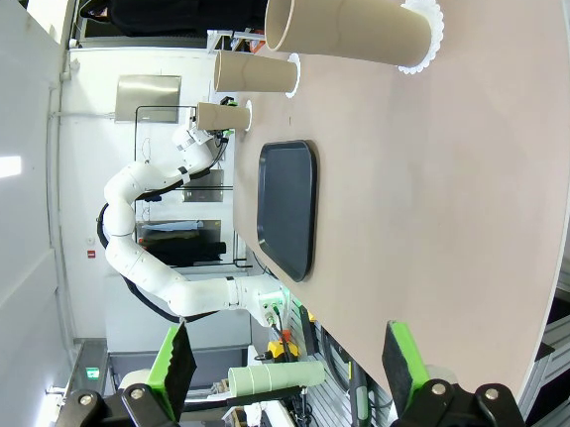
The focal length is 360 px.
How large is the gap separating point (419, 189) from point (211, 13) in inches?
91.37

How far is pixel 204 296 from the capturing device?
43.02 inches

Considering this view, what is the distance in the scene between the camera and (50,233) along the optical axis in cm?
362.9

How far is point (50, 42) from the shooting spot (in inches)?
118.19

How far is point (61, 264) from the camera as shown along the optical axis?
387.7 cm

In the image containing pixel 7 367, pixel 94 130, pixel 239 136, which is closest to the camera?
pixel 239 136

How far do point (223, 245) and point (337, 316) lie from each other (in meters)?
4.075

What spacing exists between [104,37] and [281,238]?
4.408 m

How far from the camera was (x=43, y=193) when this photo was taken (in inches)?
133.33

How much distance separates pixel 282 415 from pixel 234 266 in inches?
142.67

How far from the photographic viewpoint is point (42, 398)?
2771 millimetres

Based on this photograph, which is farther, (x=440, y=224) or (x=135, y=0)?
(x=135, y=0)

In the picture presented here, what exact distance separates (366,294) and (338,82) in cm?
31.8

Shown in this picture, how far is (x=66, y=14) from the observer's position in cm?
327.4

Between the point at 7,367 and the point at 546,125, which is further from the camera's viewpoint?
the point at 7,367

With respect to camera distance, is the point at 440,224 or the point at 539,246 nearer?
the point at 539,246

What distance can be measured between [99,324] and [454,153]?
4.970 m

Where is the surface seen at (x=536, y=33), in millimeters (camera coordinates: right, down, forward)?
(196, -144, 206)

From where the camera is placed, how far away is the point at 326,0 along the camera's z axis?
27.1 cm

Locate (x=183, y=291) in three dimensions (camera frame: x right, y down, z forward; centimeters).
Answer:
(-31.3, 24.0, 106.5)

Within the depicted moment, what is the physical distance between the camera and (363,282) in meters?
0.469

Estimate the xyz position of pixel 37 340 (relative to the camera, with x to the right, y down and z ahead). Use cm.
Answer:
(-260.4, 129.4, 296.9)

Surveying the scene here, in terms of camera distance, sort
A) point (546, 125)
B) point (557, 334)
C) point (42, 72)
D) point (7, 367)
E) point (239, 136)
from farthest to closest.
1. point (42, 72)
2. point (7, 367)
3. point (239, 136)
4. point (557, 334)
5. point (546, 125)
